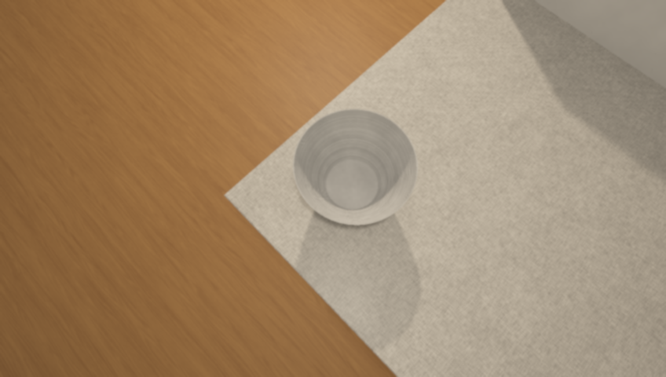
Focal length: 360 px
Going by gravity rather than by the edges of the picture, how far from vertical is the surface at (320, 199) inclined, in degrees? 28°
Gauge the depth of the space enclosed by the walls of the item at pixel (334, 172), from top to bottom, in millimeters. 115 mm
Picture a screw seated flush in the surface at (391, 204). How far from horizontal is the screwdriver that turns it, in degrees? 25°
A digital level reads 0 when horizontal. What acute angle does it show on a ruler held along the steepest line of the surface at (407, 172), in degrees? 65°
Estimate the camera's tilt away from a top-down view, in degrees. 18°
